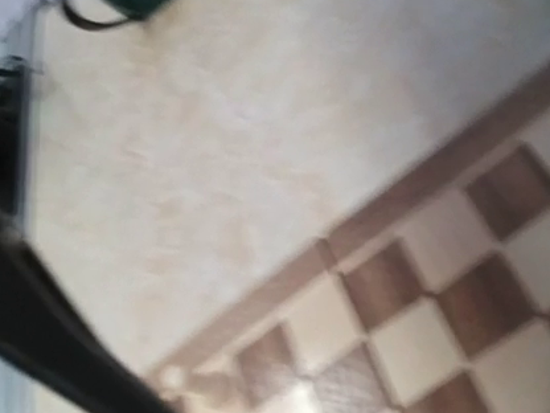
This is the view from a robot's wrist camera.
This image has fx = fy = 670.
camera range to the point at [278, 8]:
0.42 m
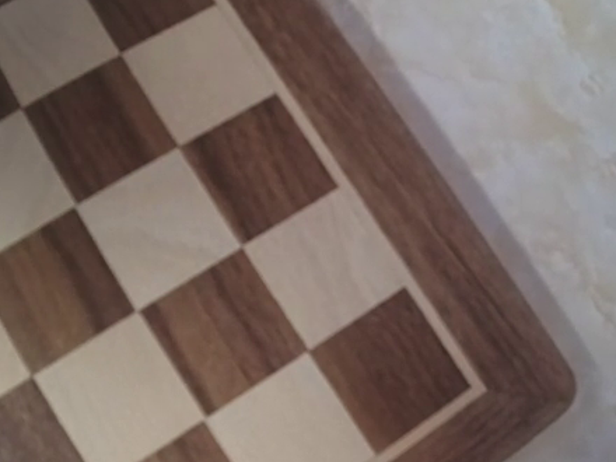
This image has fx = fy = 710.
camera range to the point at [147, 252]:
0.17 m
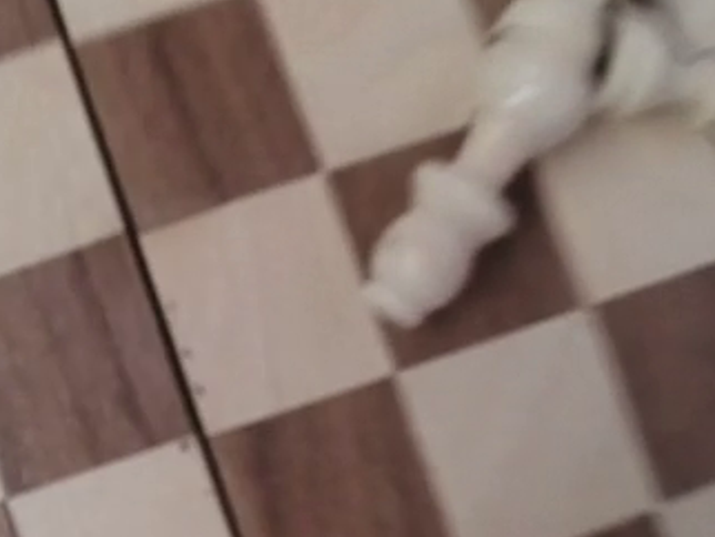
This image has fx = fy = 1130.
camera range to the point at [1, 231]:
0.16 m
